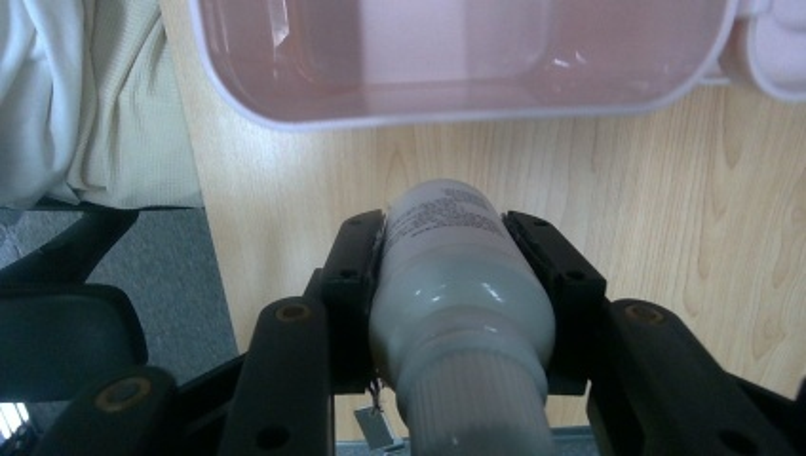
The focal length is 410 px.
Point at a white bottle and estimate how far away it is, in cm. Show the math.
Location: (462, 316)
Opposite edges: (371, 318), (552, 318)
Size in the image = 552 - 371 = 181 px
Physical size ≈ 3.1 cm
Depth = focal length * physical size / size in the image = 410 * 3.1 / 181 = 7.0 cm
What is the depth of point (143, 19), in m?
0.255
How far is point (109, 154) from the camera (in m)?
0.290
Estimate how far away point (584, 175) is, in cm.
27.3
